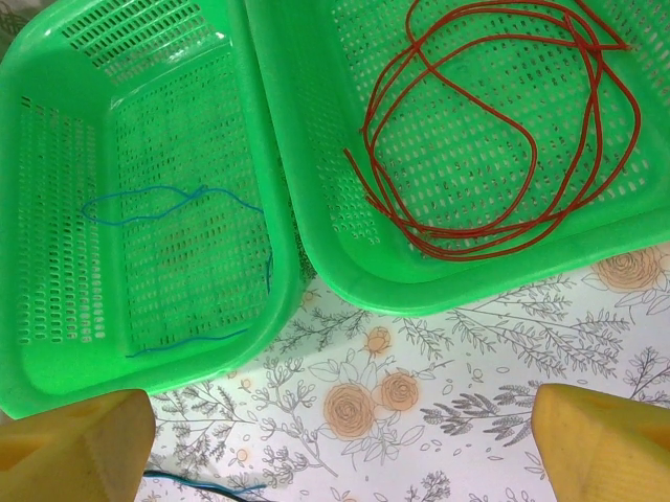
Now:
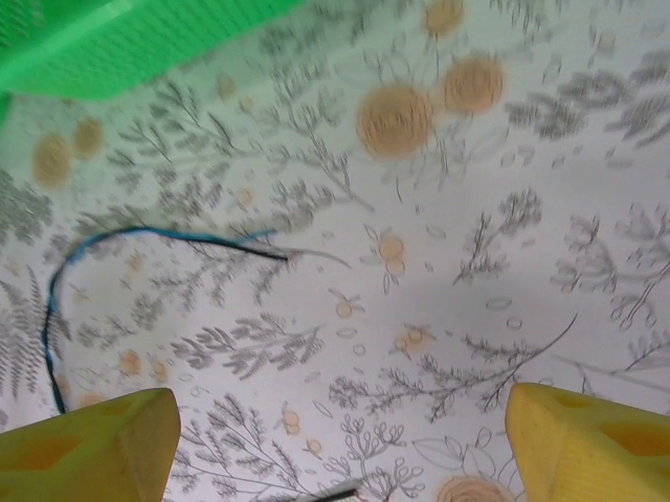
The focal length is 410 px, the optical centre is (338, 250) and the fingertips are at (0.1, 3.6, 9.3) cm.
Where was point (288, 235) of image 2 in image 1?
[275, 490]
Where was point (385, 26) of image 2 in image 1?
[341, 342]
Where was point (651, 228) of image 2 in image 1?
out of view
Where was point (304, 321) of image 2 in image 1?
out of view
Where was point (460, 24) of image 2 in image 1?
[389, 348]
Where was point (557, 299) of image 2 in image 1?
out of view
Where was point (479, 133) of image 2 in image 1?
[405, 426]
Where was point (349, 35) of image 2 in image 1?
[317, 345]
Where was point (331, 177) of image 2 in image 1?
[306, 446]
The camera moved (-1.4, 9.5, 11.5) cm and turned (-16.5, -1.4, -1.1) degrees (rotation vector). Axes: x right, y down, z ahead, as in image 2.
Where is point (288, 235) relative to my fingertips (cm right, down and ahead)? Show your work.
Match in image 1: (275, 490)
Lens distortion: small
Corrected for the turn = (275, 490) rotated by (16.5, 1.4, 1.1) degrees = (289, 350)
Disparity in y = 350 - 235 = 115 px
Pixels from centre = 350 - 250 = 100 px
Depth = (focal length × move down - pixels from centre × move ahead) / disparity = (410 × 9.5 - 100 × 11.5) / 115 = (3895 - 1150) / 115 = 2745 / 115 = 23.9 cm
Right of the camera = (x - centre x) × depth / focal length = (288 - 338) × 23.9 / 410 = -2.9 cm
Down from the camera = (y - centre y) × depth / focal length = (235 - 250) × 23.9 / 410 = -0.9 cm
From the fingertips = (right, down, depth) - fingertips = (-2.9, -0.9, 23.9) - (0.1, 3.6, 9.3) = (-3.0, -4.5, 14.6) cm
Between the fingers? no
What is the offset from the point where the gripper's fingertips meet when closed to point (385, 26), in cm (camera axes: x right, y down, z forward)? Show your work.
Match in image 1: (341, 342)
Lens distortion: small
Corrected for the turn = (341, 342) rotated by (16.5, 1.4, 1.1) degrees = (350, 223)
Disparity in y = 223 - 26 = 197 px
Pixels from centre = 223 - 250 = -27 px
Depth = (focal length × move down - pixels from centre × move ahead) / disparity = (410 × 9.5 - (-27) × 11.5) / 197 = (3895 - (-310.5)) / 197 = 4205.5 / 197 = 21.3 cm
Right of the camera = (x - centre x) × depth / focal length = (385 - 338) × 21.3 / 410 = 2.4 cm
Down from the camera = (y - centre y) × depth / focal length = (26 - 250) × 21.3 / 410 = -11.6 cm
From the fingertips = (right, down, depth) - fingertips = (2.4, -11.6, 21.3) - (0.1, 3.6, 9.3) = (2.3, -15.2, 12.0) cm
Between the fingers? no
